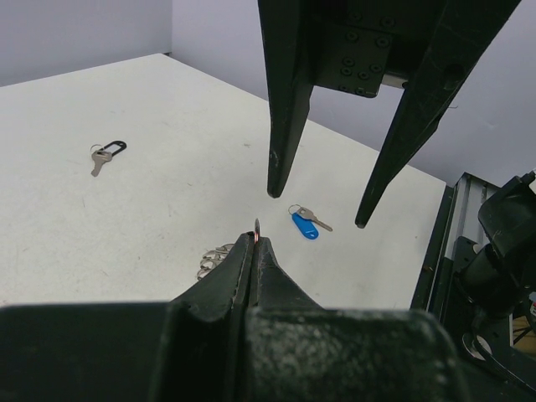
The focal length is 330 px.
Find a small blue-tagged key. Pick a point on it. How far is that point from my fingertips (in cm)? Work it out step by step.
Where the fingertips would meet: at (255, 242), depth ≈ 14.9 cm
Small blue-tagged key: at (306, 226), depth ≈ 43.1 cm
Ahead = object depth - fingertip depth = 43.1 - 14.9 = 28.2 cm
Right of the fingertips ≈ 5.7 cm
Down from the fingertips ≈ 1.1 cm
Distance = √(ahead² + right² + down²) = √(28.2² + 5.7² + 1.1²) = 28.8 cm
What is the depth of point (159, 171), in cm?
45.9
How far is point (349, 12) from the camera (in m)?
0.144
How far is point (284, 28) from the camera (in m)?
0.133
